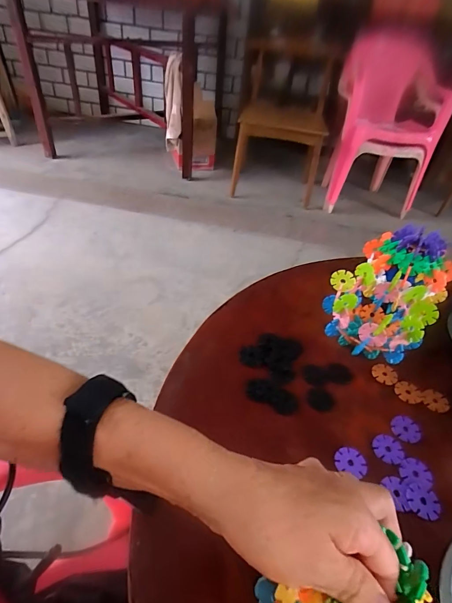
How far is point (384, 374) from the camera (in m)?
0.45
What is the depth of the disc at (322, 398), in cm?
42.2
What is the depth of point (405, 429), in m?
0.39
